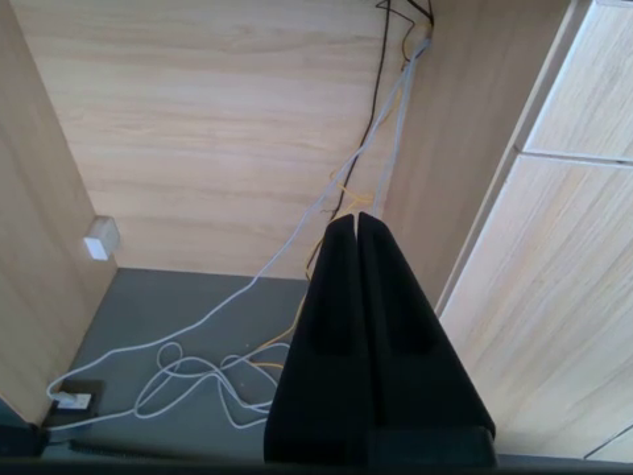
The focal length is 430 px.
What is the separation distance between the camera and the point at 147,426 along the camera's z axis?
102.3 cm

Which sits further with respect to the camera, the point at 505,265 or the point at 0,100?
the point at 0,100

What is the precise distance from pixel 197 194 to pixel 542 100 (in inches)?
34.17

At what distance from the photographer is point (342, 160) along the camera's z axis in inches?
38.89

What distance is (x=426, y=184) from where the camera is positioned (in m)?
0.692

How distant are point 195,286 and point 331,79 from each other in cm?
71.9

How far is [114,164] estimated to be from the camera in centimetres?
103.6

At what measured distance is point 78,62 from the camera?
867 mm

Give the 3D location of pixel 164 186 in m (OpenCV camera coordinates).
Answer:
(-0.371, -0.122, 1.078)

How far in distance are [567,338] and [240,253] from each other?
85.1 centimetres

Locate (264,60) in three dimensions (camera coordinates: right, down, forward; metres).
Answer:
(-0.099, -0.336, 0.840)

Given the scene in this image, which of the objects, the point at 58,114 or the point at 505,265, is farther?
the point at 58,114

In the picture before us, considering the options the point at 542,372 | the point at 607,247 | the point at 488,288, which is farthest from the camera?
the point at 542,372

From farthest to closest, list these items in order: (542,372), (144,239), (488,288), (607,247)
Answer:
(144,239) → (542,372) → (488,288) → (607,247)

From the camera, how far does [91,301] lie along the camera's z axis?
116.5cm

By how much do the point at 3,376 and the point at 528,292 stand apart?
974mm

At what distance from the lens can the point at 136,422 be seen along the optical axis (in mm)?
1028

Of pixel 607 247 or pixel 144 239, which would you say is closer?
pixel 607 247

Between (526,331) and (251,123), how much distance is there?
0.661 metres

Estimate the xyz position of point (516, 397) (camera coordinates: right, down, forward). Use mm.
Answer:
(351, 282, 756)

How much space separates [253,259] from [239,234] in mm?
107

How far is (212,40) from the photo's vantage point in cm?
82.1

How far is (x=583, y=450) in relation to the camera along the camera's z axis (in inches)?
31.11
